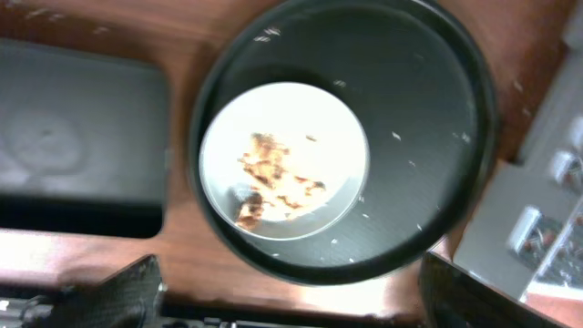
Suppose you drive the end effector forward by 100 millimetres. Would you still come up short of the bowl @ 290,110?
yep
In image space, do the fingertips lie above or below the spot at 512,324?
above
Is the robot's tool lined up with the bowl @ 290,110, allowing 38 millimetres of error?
yep
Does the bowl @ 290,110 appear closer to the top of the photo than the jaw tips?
yep
